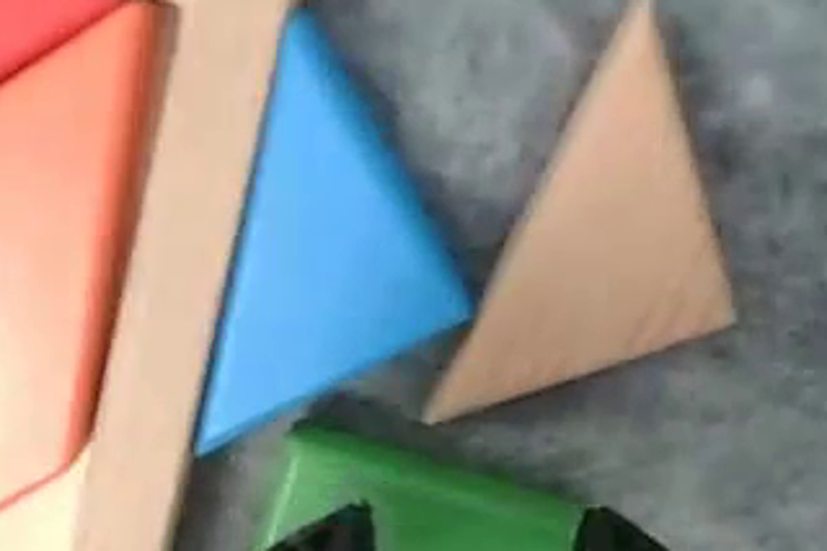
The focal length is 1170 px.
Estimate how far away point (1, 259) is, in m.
0.118
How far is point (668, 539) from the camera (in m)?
0.136
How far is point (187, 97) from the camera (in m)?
0.113
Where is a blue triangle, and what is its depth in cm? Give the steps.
Pixel: (326, 244)
Endpoints: (241, 229), (460, 278)
Span in the image = √((460 - 241)² + (278 - 229)²) = 224 px
Actual span ≈ 2.3 cm
Distance = focal length × actual span / span in the image = 1170 × 2.3 / 224 = 12.0 cm
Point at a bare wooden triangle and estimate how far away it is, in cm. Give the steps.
Pixel: (600, 244)
Endpoints: (527, 203), (732, 308)
Span in the image = √((732 - 527)² + (308 - 203)²) = 230 px
Actual span ≈ 2.4 cm
Distance = focal length × actual span / span in the image = 1170 × 2.4 / 230 = 12.2 cm
